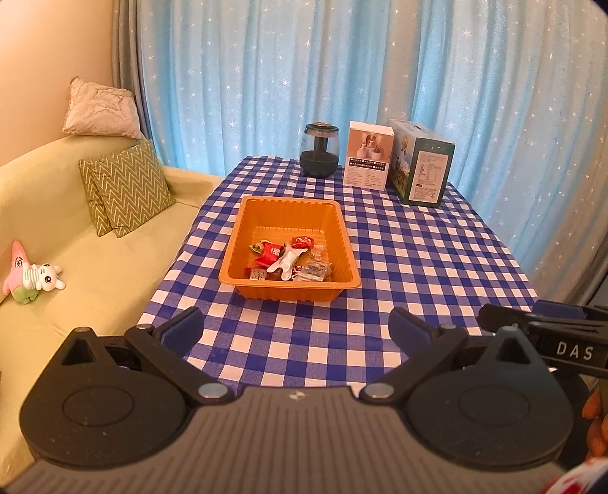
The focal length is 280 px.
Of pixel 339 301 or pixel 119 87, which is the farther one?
pixel 119 87

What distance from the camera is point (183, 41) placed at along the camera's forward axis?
1054mm

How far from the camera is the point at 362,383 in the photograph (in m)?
0.35

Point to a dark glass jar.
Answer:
[319, 156]

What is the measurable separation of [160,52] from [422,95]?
4.198 ft

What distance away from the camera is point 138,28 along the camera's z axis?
1014 millimetres

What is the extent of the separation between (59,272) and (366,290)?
46.26 inches

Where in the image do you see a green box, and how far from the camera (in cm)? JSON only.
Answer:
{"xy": [422, 167], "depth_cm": 71.4}

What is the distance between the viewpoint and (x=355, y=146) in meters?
0.80

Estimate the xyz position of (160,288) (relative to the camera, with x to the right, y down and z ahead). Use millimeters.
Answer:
(-245, 87, 465)

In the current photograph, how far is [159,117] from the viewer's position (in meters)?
1.33

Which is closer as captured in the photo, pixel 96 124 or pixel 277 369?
pixel 277 369

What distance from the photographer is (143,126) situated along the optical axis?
1344 millimetres

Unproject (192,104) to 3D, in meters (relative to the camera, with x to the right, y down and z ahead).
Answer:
(-0.528, -0.690, 1.249)

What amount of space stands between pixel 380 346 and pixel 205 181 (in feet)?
3.80

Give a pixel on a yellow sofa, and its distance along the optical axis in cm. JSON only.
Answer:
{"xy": [76, 266], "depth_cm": 93.0}

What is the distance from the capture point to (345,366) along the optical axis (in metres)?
0.37

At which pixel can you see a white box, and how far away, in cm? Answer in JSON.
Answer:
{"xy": [369, 156], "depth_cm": 80.0}

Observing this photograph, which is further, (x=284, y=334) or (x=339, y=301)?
(x=339, y=301)

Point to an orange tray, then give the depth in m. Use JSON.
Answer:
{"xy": [243, 236], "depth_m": 0.540}

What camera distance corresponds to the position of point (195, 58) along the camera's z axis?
1.11 meters

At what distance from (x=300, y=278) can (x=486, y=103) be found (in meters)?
1.00
